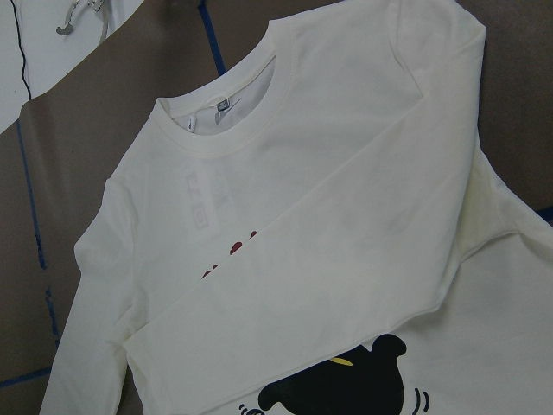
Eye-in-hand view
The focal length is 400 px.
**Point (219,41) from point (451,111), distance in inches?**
10.4

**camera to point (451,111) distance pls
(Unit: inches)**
12.8

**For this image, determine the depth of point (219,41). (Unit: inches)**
17.7

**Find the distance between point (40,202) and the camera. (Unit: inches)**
24.1

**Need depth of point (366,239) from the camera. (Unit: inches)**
13.8

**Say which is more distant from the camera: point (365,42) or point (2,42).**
point (2,42)

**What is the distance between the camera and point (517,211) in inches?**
11.5

